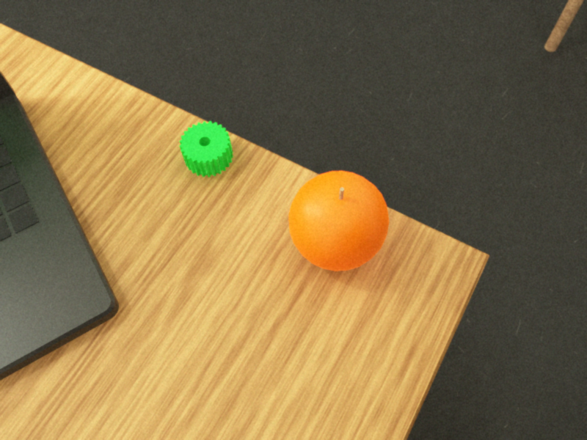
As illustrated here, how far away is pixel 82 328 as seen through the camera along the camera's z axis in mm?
329

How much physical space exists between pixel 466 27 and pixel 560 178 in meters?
0.464

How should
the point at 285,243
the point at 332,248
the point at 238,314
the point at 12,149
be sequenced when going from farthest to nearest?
the point at 12,149
the point at 285,243
the point at 238,314
the point at 332,248

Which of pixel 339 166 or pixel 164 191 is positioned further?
pixel 339 166

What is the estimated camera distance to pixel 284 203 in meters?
0.378

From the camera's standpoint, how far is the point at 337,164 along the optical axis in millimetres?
1164

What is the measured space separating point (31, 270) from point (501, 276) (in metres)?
0.901

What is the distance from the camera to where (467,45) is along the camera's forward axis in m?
1.314

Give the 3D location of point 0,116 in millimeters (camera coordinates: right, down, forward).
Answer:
(-220, -78, 404)

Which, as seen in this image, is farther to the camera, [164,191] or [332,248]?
[164,191]

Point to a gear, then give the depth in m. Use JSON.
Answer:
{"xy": [206, 149], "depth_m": 0.377}

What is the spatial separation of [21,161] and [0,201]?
3.3 centimetres

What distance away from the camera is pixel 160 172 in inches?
15.43

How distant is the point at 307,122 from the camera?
47.93 inches

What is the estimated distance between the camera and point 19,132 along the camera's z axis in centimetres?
39.6

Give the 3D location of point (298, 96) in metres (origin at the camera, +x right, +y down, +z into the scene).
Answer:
(0.011, -0.288, 1.253)

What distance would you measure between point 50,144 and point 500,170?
3.191 feet

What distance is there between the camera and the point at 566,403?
36.59 inches
